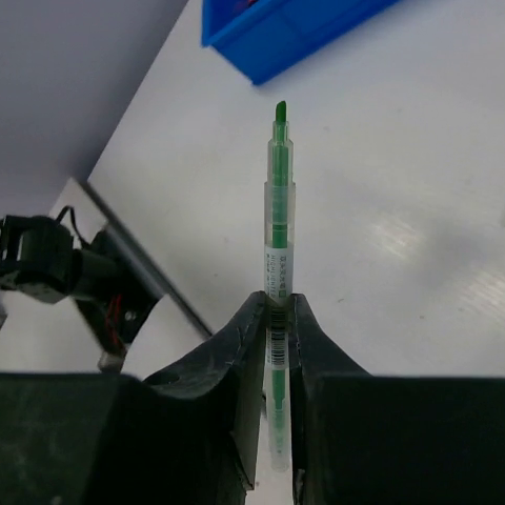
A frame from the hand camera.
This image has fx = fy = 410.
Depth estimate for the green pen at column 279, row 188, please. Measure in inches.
5.0 inches, roughly.

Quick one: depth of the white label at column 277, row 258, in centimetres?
I'd say 13.4 centimetres.

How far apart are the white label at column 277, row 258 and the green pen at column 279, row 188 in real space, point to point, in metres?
Somewhere around 0.023 metres.

